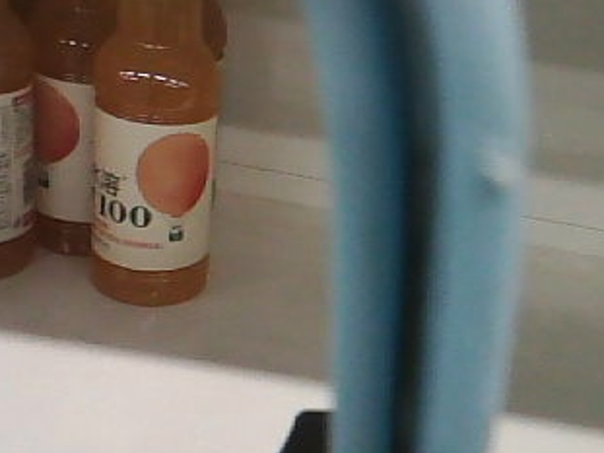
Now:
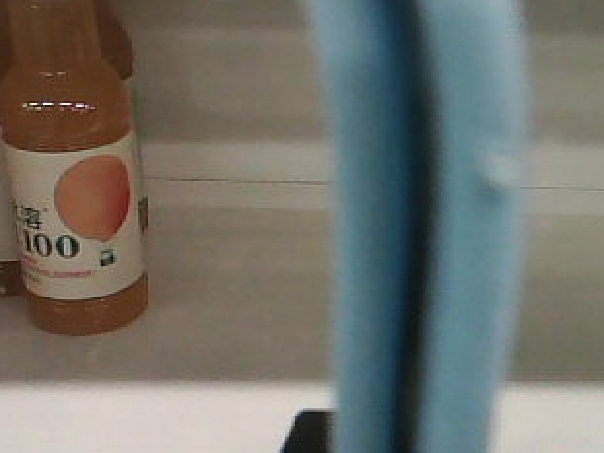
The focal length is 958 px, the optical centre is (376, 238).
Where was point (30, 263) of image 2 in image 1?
[101, 227]
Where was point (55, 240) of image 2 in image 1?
[130, 208]
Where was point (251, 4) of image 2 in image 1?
hidden
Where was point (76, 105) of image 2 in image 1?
[170, 81]
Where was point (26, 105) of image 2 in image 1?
[122, 74]
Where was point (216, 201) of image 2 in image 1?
[283, 193]
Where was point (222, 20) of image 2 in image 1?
hidden
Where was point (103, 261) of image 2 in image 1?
[172, 236]
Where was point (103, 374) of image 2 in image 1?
[155, 347]
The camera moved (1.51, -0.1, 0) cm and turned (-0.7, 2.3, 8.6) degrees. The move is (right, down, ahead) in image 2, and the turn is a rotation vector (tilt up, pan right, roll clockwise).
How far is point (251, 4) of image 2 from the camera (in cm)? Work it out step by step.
In image 1: hidden, so can't triangulate
Depth by eye ≈ 61.6 cm
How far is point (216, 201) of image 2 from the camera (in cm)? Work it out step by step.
In image 1: (283, 193)
Lens distortion: small
With the camera's turn undone = (283, 193) rotated by (0.7, -2.3, -8.6) degrees = (237, 198)
Disparity in x = 237 - 216 = 21 px
Pixels from centre = 237 - 376 = -139 px
Depth = (focal length * move right - pixels from centre * move ahead) / disparity = (958 * 1.51 - (-139) * 0) / 21 = (1446.58 - 0) / 21 = 1446.58 / 21 = 68.9 cm
